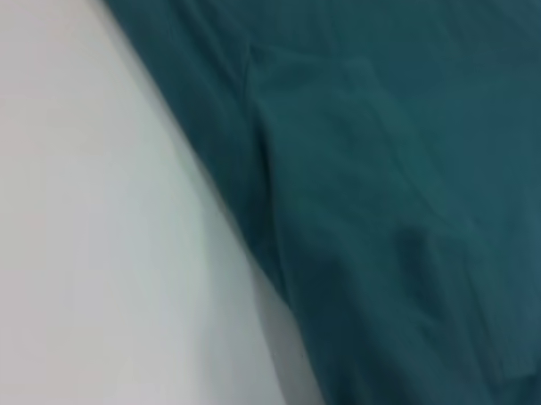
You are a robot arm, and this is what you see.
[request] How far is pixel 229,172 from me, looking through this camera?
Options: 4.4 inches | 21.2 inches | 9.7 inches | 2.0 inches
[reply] 9.7 inches
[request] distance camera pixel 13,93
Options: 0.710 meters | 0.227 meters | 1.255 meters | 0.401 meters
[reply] 0.227 meters
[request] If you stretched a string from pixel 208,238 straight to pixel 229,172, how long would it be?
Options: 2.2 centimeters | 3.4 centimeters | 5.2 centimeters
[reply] 3.4 centimeters
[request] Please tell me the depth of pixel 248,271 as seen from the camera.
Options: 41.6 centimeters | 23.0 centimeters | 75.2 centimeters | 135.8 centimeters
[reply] 23.0 centimeters
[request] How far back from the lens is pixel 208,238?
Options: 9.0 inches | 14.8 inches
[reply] 9.0 inches
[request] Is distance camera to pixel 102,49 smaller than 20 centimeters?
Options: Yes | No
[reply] No
